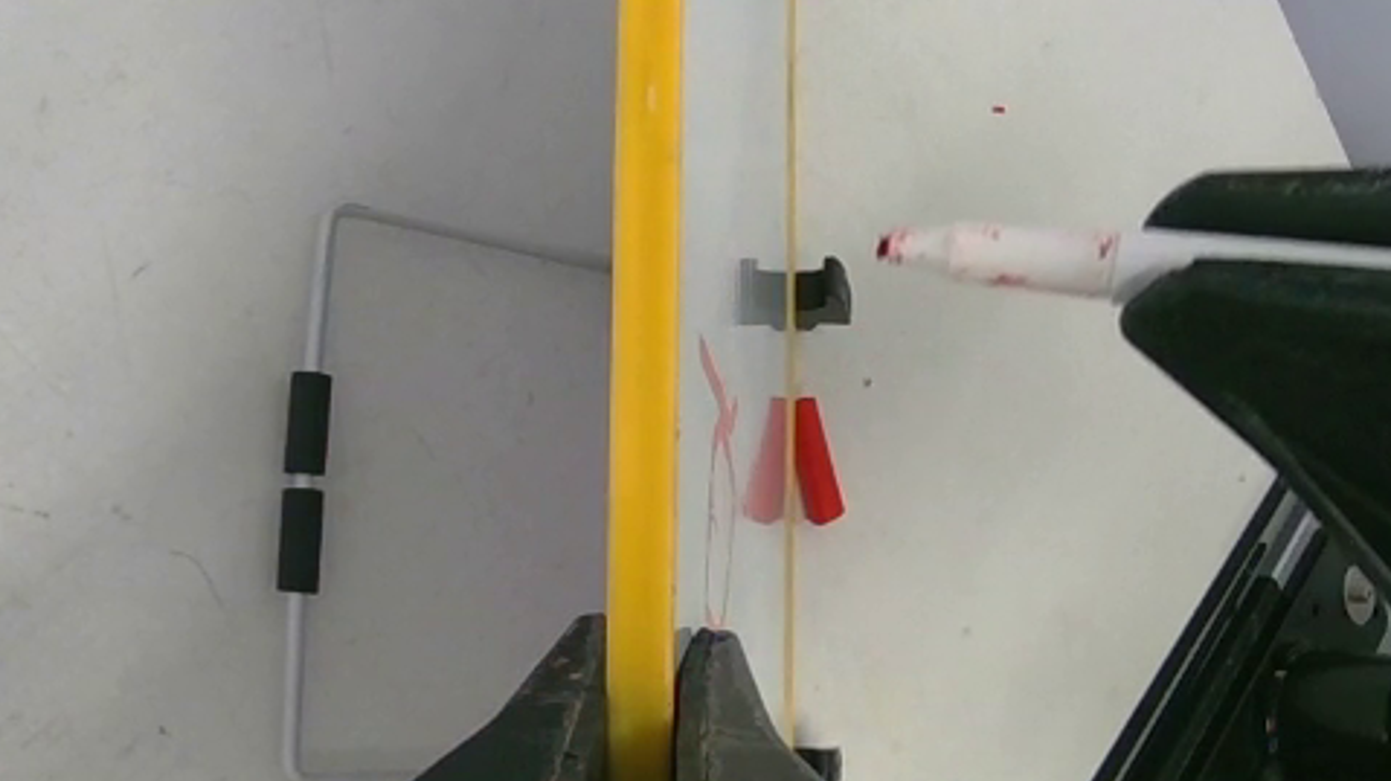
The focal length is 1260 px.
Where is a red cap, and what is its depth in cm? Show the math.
Position in the image: (817, 460)
Opposite edges: (804, 397), (826, 523)
Size in the image = √((826 - 804)² + (523 - 397)²) = 128 px
True size ≈ 4.3 cm
Distance from the camera = focal length × true size / size in the image = 1260 × 4.3 / 128 = 42.3 cm
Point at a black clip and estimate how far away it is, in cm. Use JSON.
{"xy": [814, 291], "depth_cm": 40.7}
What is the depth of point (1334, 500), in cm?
15.7
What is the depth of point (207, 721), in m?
0.308
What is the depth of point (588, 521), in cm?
37.3
